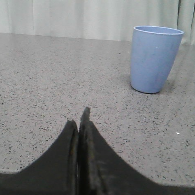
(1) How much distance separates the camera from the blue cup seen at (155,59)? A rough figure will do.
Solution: The blue cup seen at (155,59) sits about 32 cm away.
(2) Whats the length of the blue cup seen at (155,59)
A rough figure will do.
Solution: It comes to about 12 cm.
